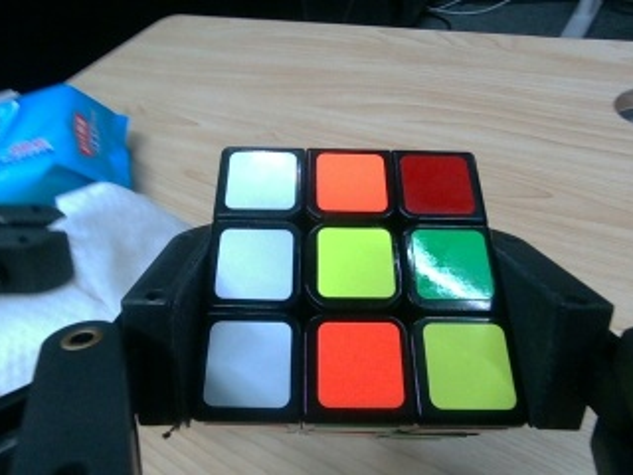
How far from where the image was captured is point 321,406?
0.243 ft

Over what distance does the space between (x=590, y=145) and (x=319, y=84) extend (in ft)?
0.701

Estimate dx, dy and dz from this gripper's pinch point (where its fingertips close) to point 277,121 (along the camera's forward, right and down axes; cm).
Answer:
(23.8, -3.6, -10.1)

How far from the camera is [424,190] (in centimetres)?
8.1

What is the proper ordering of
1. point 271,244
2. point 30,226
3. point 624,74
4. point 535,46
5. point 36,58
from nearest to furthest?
point 271,244
point 30,226
point 624,74
point 535,46
point 36,58

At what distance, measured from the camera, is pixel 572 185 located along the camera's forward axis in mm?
251

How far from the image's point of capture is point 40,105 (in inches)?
11.71

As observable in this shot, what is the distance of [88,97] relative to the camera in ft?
1.080

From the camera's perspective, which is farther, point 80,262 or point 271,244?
point 80,262

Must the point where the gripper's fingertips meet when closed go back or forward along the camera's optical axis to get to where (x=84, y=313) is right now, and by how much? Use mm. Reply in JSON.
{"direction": "forward", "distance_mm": 30}

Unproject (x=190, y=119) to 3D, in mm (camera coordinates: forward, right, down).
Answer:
(377, -112, -104)

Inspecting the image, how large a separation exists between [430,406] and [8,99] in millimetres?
368

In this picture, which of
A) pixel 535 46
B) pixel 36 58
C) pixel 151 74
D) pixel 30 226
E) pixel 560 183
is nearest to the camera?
pixel 30 226

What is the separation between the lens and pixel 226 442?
187 millimetres

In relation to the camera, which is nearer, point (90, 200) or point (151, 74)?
point (90, 200)

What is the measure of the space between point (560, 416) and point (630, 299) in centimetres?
15.9

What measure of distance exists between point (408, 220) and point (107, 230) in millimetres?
121

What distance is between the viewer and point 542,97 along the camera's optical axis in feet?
1.015

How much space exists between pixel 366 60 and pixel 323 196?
0.351 meters

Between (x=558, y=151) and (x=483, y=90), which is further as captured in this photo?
(x=483, y=90)

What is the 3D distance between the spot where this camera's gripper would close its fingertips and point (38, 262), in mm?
95

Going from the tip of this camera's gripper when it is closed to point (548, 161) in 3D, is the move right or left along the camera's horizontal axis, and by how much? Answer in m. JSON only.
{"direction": "right", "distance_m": 0.137}

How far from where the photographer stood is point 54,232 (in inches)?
5.42

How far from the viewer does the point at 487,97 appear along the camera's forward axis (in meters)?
0.321

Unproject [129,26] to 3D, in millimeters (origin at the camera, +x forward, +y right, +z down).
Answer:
(1056, -470, -530)

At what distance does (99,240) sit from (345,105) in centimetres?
24.6

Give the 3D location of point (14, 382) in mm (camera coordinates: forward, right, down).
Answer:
(135, -98, 47)
